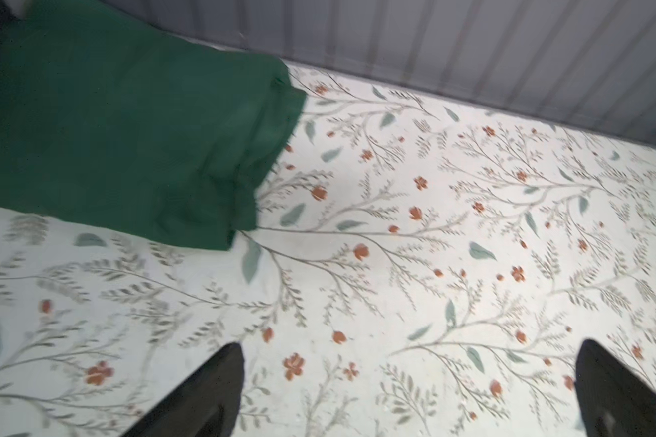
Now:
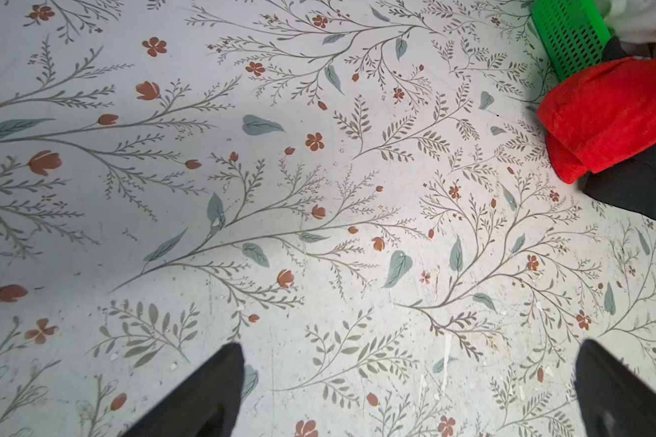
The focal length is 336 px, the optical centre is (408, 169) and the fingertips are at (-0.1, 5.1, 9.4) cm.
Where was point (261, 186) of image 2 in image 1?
[480, 301]
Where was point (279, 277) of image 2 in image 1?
[492, 386]
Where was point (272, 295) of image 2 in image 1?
[486, 400]
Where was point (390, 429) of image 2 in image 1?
out of view
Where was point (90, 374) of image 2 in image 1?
[372, 417]
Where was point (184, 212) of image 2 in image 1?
[432, 308]
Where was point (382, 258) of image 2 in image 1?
[572, 398]
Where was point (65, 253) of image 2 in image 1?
[367, 318]
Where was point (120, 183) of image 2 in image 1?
[397, 276]
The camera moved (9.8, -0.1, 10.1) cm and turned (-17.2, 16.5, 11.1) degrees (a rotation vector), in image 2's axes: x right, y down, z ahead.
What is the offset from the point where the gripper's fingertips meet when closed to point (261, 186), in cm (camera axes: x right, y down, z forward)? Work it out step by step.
In image 1: (480, 301)
Lens distortion: small
Corrected for the turn = (480, 301) rotated by (17.2, -16.5, -11.1) degrees = (393, 186)
Parallax in x = 393 - 261 = 132 px
Pixels from centre = 393 - 408 = -15 px
Depth = (focal length * move right - pixels from centre * move ahead) / parallax = (336 * 9.8 - (-15) * 10.1) / 132 = (3292.8 - (-151.5)) / 132 = 3444.3 / 132 = 26.1 cm
Right of the camera = (x - centre x) * depth / focal length = (261 - 408) * 26.1 / 336 = -11.4 cm
Down from the camera = (y - centre y) * depth / focal length = (186 - 169) * 26.1 / 336 = 1.3 cm
Offset = (right, down, depth) - fingertips = (-11.4, 1.3, 26.1) - (-0.1, 5.1, 9.4) = (-11.3, -3.8, 16.7) cm
Between the fingers? no
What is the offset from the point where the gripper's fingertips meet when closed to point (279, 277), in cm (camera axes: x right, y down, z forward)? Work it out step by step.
In image 1: (492, 386)
Lens distortion: small
Corrected for the turn = (492, 386) rotated by (17.2, -16.5, -11.1) degrees = (414, 250)
Parallax in x = 414 - 279 = 135 px
Pixels from centre = 414 - 408 = 6 px
Depth = (focal length * move right - pixels from centre * move ahead) / parallax = (336 * 9.8 - 6 * 10.1) / 135 = (3292.8 - 60.6) / 135 = 3232.2 / 135 = 23.9 cm
Right of the camera ≈ -9.2 cm
Down from the camera ≈ 7.2 cm
Offset = (right, down, depth) - fingertips = (-9.2, 7.2, 23.9) - (-0.1, 5.1, 9.4) = (-9.1, 2.1, 14.5) cm
Between the fingers? no
